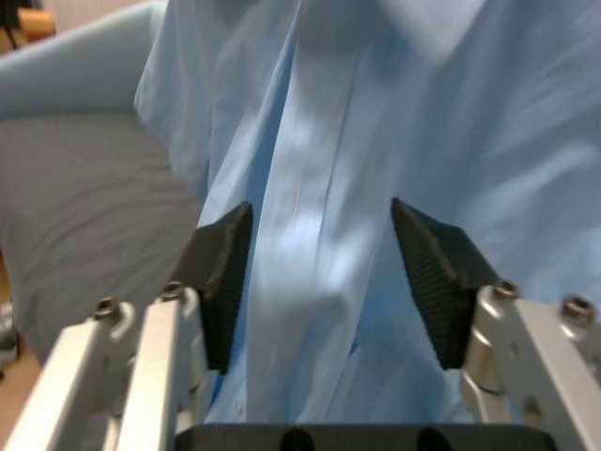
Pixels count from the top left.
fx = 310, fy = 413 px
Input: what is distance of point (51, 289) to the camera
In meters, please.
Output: 0.740m
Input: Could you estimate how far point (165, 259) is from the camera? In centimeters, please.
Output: 82.9cm
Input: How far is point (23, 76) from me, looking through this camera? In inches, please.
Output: 43.8in
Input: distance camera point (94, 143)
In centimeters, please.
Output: 112.4cm
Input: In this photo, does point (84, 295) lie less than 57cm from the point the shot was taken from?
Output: no
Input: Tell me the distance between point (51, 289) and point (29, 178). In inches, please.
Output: 15.1in
